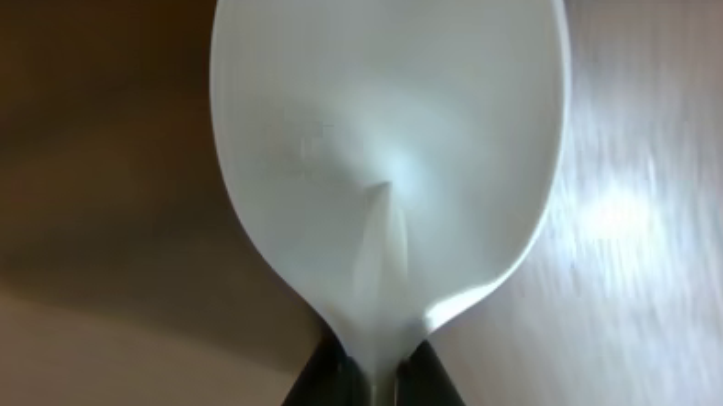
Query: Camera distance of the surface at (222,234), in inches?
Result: approximately 3.3 in
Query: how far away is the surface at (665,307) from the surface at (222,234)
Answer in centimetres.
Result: approximately 6.8 cm
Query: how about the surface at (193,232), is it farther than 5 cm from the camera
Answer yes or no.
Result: yes
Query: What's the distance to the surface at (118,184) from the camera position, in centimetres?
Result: approximately 7.8 cm
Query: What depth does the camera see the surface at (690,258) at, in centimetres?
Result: approximately 8.8 cm
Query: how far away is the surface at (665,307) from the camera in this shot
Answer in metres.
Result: approximately 0.093 m
